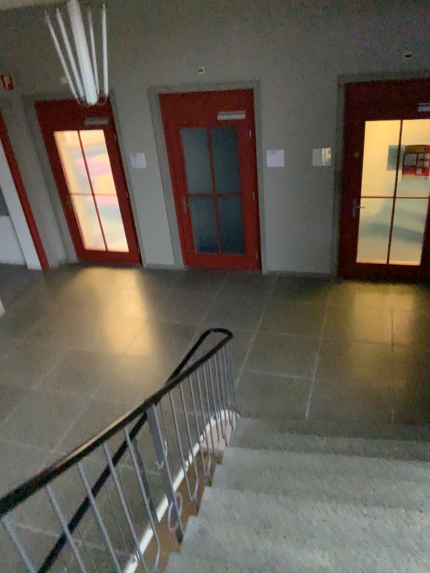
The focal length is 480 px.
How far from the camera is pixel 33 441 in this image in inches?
170

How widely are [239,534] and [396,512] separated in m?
0.89

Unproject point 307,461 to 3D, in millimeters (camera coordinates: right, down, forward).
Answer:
(644, 1256, 3301)

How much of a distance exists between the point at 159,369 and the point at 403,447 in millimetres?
2396

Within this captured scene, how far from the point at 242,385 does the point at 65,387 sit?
1.82m

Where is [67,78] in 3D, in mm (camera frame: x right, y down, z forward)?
(-1104, -1520, 3578)

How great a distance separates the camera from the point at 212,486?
2.92 metres

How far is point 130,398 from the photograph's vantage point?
4590 mm

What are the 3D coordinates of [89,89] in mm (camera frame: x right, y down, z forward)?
(-939, -1440, 3590)

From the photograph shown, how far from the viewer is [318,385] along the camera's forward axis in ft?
15.0

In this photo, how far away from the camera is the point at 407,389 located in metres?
4.39

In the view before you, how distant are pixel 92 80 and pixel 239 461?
298cm

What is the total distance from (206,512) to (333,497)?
760 millimetres

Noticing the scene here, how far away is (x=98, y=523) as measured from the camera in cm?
236

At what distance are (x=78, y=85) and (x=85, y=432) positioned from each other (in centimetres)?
292

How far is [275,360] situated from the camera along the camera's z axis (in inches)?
195

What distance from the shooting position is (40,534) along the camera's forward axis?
3.34 m

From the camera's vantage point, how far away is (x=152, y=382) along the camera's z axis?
15.4 feet
